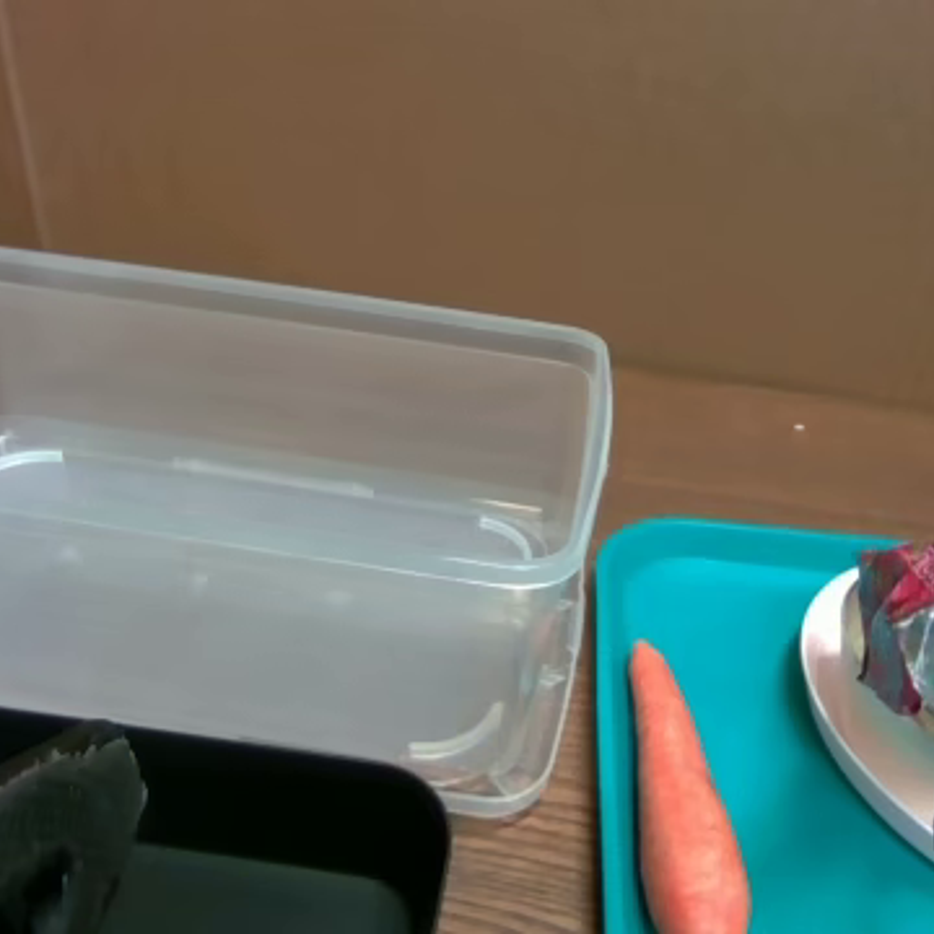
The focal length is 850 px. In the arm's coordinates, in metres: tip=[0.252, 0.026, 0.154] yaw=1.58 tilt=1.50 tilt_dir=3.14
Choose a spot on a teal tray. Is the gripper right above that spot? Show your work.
Teal tray: at (709, 585)
Spot straight below the gripper: below the image
Error right in the image ~ 0.098 m
Error up in the image ~ 0.247 m
Image right, in the arm's axes = (cos(yaw), sin(yaw)) = (cos(1.58), sin(1.58)) = (-0.009, 1.000)
Image up, in the arm's axes = (-sin(yaw), cos(yaw)) = (-1.000, -0.009)
Move = error right * image right + error up * image up = 0.098 * (-0.009, 1.000) + 0.247 * (-1.000, -0.009) = (-0.248, 0.096) m
Target = tip + move = (0.252, 0.026) + (-0.248, 0.096) = (0.004, 0.122) m
Distance to move = sqrt((-0.248)**2 + 0.096**2) = 0.266 m
Lined up (within 0.02 m)? 0.266 >= 0.02, so no
